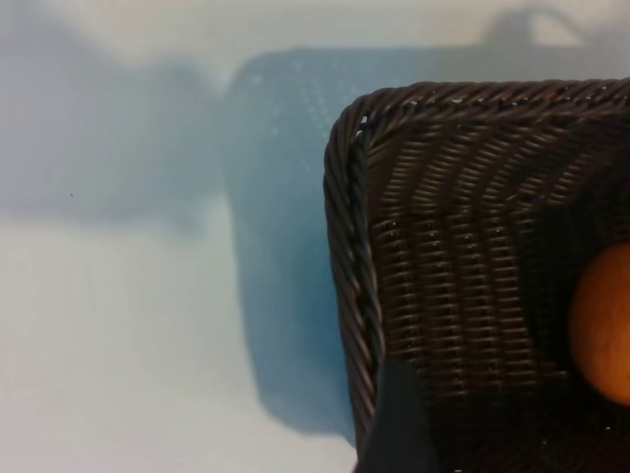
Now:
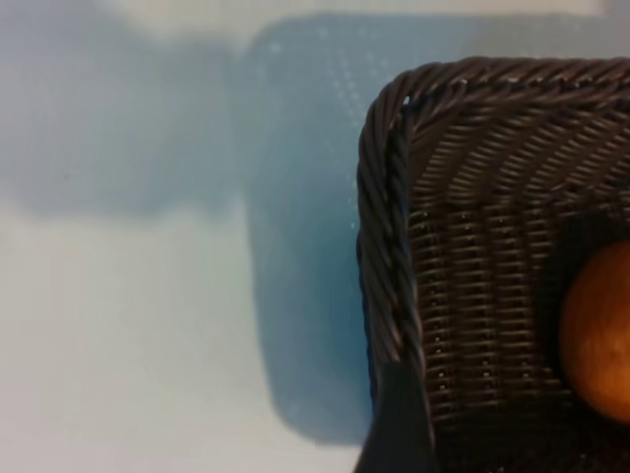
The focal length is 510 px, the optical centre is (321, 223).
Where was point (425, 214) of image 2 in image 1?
[394, 223]
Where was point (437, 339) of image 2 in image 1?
[407, 335]
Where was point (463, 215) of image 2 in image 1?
[428, 223]
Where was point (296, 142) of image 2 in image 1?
[276, 160]
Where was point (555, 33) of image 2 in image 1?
[509, 61]
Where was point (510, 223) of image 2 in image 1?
[470, 230]
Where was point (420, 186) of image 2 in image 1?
[387, 197]
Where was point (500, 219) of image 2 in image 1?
[462, 227]
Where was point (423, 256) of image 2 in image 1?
[393, 260]
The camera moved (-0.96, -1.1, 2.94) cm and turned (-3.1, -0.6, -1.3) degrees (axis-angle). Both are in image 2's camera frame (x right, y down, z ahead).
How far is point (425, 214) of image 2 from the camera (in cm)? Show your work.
Same point in image 1: (394, 223)
Lens distortion: small
Without the rotation = (394, 223) rotated by (3.1, 0.6, 1.3) degrees = (400, 197)
Parallax in x = 400 - 425 = -25 px
Pixels from centre = 400 - 321 = 79 px
Depth = (focal length * move right - pixels from centre * move ahead) / parallax = (510 * (-0.96) - 79 * 2.94) / (-25) = (-489.6 - 232.26) / (-25) = -721.86 / (-25) = 28.9 cm
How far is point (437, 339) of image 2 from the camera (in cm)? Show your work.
Same point in image 1: (407, 335)
Lens distortion: small
Without the rotation = (407, 335) rotated by (3.1, 0.6, 1.3) degrees = (409, 309)
Parallax in y = 309 - 339 = -30 px
Pixels from centre = 309 - 223 = 86 px
Depth = (focal length * move down - pixels from centre * move ahead) / parallax = (510 * (-1.1) - 86 * 2.94) / (-30) = (-561 - 252.84) / (-30) = -813.84 / (-30) = 27.1 cm
